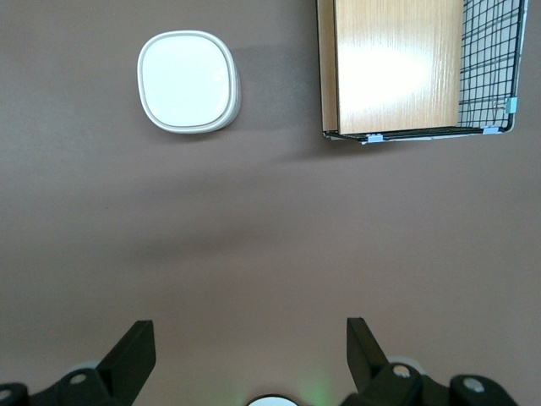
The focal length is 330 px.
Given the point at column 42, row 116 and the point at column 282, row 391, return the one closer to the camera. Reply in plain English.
That would be the point at column 42, row 116.

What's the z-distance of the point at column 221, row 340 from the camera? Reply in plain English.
67.6 cm or so.

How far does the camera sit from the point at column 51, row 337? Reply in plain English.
Around 67.5 cm.

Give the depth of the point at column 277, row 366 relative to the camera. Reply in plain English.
It's roughly 68.9 cm from the lens.

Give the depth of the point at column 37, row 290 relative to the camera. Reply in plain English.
Around 65.0 cm.

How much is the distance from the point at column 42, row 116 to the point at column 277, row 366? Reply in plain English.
Best guess: 66.4 cm.

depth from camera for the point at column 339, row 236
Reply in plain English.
The point at column 339, row 236 sits about 62.5 cm away.

